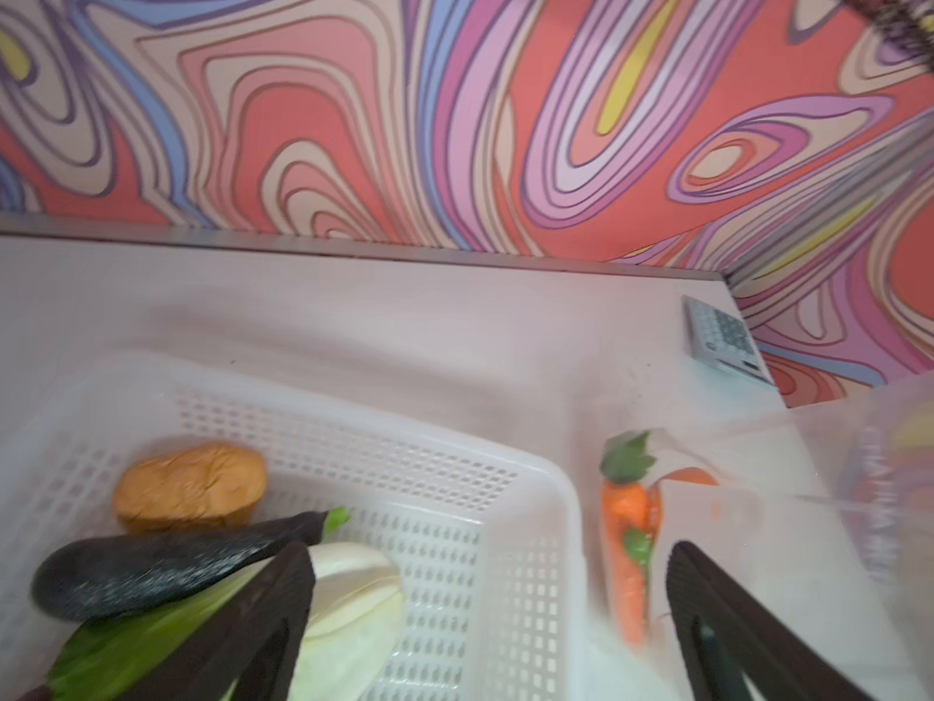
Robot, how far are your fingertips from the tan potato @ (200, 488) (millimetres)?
That's about 258 millimetres.
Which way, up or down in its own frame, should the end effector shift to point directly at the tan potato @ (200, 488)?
To aim directly at the tan potato @ (200, 488), the end effector must shift, in its own frame, down.
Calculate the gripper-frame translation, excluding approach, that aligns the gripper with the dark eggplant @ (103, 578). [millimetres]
Needs 216 millimetres left and 120 millimetres down to point at the dark eggplant @ (103, 578).
